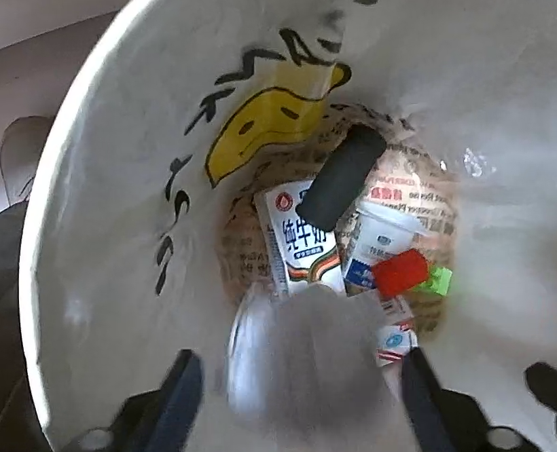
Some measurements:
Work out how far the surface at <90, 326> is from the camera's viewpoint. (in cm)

11.4 cm.

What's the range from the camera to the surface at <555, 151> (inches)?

6.8 in.

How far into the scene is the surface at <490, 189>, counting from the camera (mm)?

258 mm.

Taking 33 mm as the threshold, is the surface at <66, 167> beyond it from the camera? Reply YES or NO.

YES.

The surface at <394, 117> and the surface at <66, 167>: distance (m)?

0.225 m.

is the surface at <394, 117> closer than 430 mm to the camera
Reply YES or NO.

YES.

